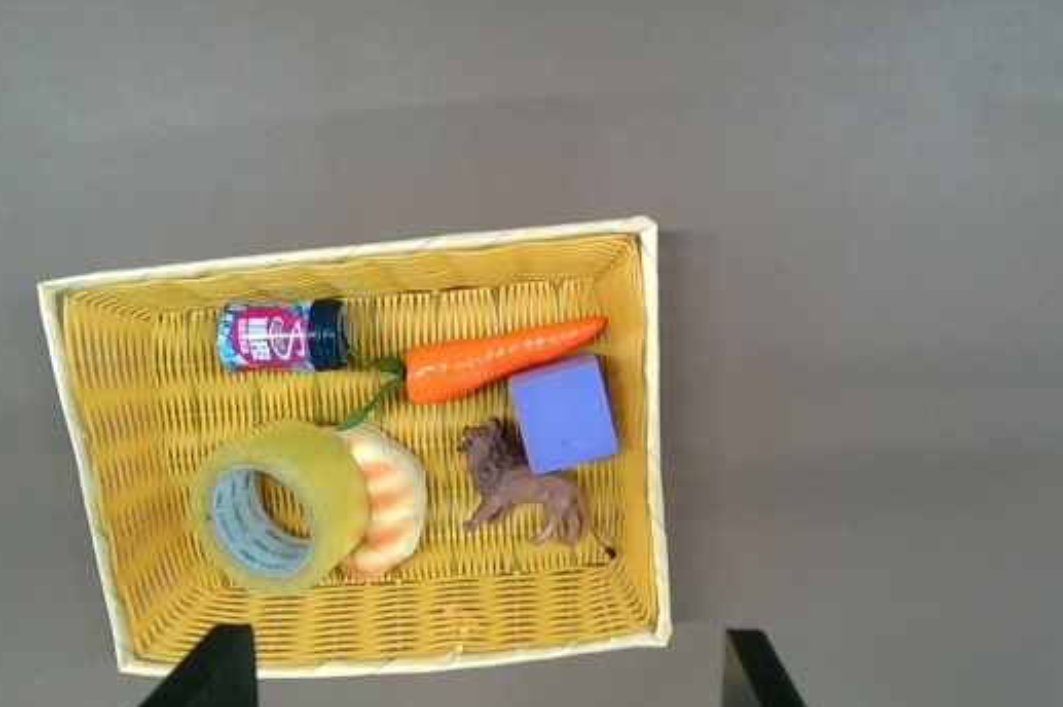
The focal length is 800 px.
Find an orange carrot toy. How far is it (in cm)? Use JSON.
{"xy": [500, 356], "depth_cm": 53.7}
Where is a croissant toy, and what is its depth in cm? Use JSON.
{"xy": [387, 500], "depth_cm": 54.9}
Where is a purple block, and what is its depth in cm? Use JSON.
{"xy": [564, 414], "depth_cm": 51.5}
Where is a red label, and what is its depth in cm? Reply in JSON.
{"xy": [284, 333], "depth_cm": 51.6}
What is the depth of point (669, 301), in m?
0.559
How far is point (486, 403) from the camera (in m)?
0.570
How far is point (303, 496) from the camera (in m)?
0.502
